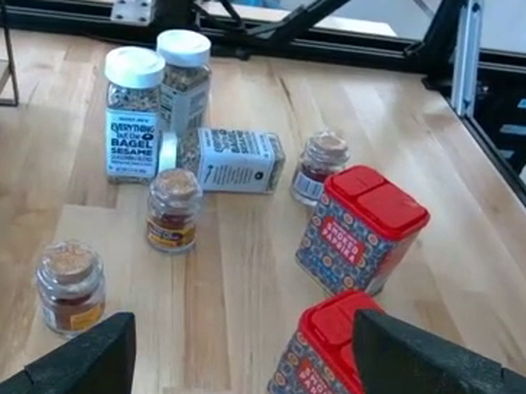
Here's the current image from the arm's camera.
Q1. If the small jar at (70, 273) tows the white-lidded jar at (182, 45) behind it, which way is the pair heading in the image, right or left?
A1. left

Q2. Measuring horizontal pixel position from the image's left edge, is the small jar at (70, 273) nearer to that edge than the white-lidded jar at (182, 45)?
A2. yes

